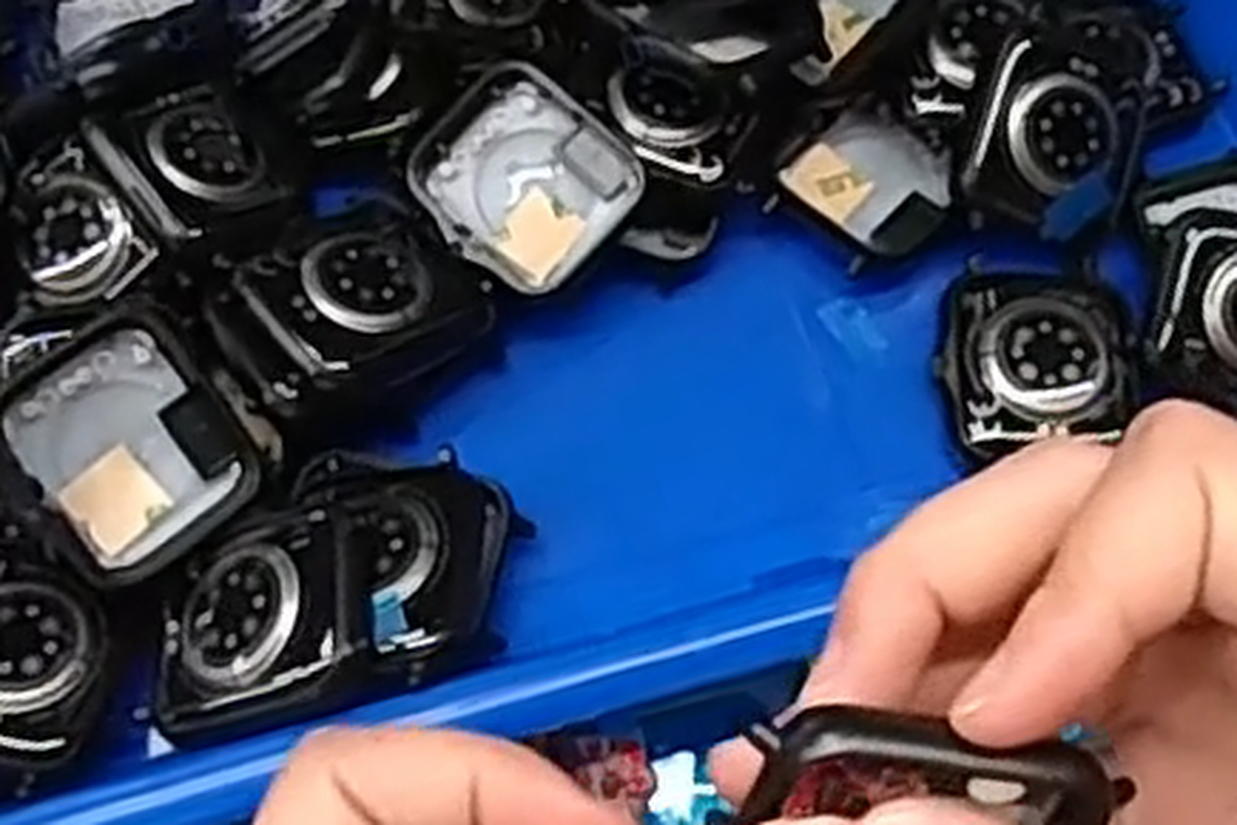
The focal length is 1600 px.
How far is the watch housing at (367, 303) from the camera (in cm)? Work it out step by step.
Endpoints: (247, 391), (462, 260)
Real size ~ 4.7 cm
Size in the image = sqrt((462 - 247)**2 + (391 - 260)**2) = 252 px
Depth = focal length * real size / size in the image = 1600 * 4.7 / 252 = 29.8 cm
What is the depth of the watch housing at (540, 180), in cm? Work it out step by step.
Endpoints: (447, 111), (600, 252)
Real size ~ 4.1 cm
Size in the image = sqrt((600 - 447)**2 + (252 - 111)**2) = 208 px
Depth = focal length * real size / size in the image = 1600 * 4.1 / 208 = 31.5 cm
